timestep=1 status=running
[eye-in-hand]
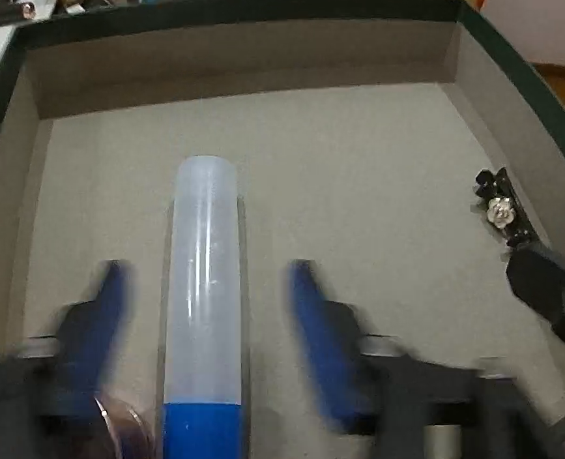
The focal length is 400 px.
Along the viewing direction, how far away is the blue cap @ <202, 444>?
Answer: approximately 111 millimeters
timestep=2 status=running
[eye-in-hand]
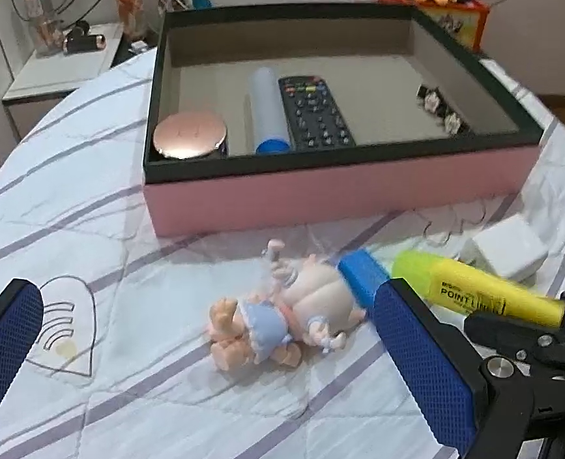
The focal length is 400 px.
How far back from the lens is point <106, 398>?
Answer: approximately 177 millimeters
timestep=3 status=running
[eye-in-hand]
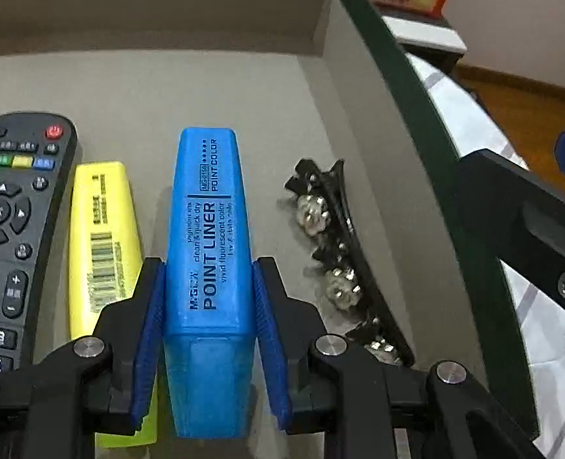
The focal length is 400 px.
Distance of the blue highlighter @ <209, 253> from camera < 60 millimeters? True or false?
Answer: false
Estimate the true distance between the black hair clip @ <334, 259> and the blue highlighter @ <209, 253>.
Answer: approximately 54 millimeters
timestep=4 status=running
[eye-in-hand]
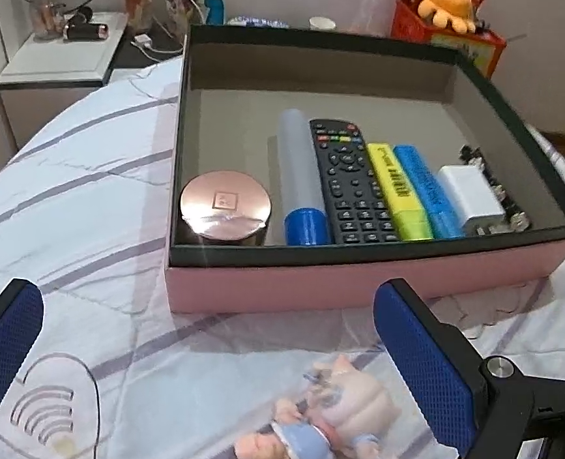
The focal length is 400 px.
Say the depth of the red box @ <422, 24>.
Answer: approximately 977 millimeters
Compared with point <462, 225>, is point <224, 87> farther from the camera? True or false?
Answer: true
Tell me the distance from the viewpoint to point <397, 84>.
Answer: approximately 379 millimeters
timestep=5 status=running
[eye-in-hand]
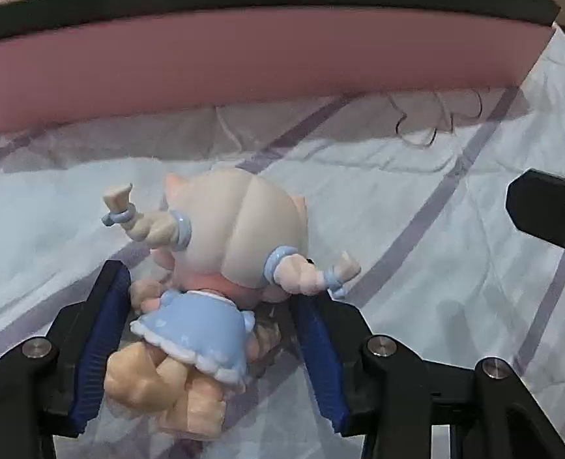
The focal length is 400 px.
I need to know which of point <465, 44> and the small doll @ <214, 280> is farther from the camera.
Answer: point <465, 44>
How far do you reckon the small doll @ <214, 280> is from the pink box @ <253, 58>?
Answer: approximately 86 millimeters
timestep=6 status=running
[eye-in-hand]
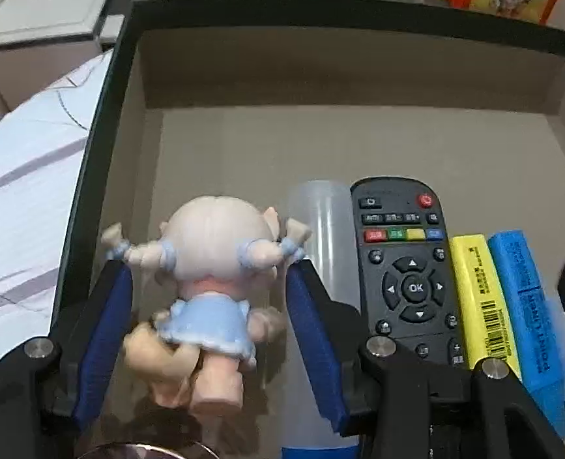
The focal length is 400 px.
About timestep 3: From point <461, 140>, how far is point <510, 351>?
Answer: approximately 149 millimeters
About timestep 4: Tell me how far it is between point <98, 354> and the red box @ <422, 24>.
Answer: approximately 1126 millimeters
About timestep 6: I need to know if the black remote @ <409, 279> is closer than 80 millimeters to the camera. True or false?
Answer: false
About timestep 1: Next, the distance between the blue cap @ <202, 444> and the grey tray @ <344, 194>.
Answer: approximately 128 millimeters
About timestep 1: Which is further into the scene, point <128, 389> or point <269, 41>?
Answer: point <269, 41>
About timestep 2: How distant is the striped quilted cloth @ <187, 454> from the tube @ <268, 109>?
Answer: approximately 239 millimeters
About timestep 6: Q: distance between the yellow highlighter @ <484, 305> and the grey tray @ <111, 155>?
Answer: approximately 159 millimeters
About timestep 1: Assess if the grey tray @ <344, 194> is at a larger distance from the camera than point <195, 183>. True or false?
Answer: true
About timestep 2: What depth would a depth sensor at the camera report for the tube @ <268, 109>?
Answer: approximately 296 millimeters
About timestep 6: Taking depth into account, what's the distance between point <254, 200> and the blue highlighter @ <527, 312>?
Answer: approximately 135 millimeters
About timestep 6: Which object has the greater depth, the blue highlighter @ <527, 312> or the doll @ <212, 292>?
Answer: the blue highlighter
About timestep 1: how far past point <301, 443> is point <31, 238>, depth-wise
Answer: approximately 25 millimeters
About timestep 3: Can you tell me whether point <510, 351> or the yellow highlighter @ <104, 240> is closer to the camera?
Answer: point <510, 351>
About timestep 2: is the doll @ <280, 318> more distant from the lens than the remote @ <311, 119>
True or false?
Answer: false
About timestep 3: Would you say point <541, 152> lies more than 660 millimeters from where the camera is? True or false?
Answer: true
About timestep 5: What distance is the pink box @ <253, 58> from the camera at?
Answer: approximately 140 millimeters
